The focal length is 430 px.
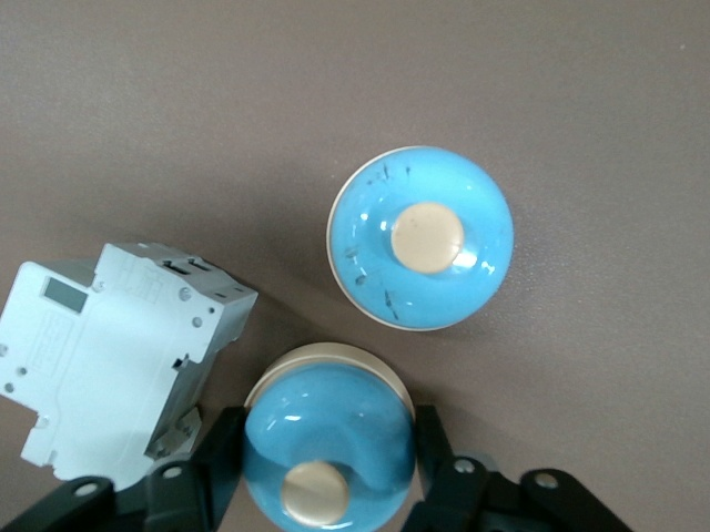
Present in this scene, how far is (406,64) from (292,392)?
0.402 ft

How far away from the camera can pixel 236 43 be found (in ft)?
0.525

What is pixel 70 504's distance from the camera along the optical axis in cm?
9.8

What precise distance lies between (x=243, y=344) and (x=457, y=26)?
0.143 m

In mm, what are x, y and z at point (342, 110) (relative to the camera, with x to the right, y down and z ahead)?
(-6, -59, 159)

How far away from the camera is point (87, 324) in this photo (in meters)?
0.135

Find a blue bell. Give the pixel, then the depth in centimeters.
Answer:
(328,435), 12.9 centimeters

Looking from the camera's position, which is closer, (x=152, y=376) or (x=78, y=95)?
(x=152, y=376)

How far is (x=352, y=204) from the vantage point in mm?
130

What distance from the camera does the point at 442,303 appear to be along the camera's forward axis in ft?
0.414

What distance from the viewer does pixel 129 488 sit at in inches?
4.41

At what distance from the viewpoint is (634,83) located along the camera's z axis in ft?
0.498

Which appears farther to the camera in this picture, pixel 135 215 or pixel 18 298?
pixel 135 215

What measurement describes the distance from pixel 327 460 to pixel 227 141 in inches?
4.66

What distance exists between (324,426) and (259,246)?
72 millimetres

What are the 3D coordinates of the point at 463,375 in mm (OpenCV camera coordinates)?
(40, 41, 162)

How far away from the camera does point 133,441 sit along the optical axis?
13.6 cm
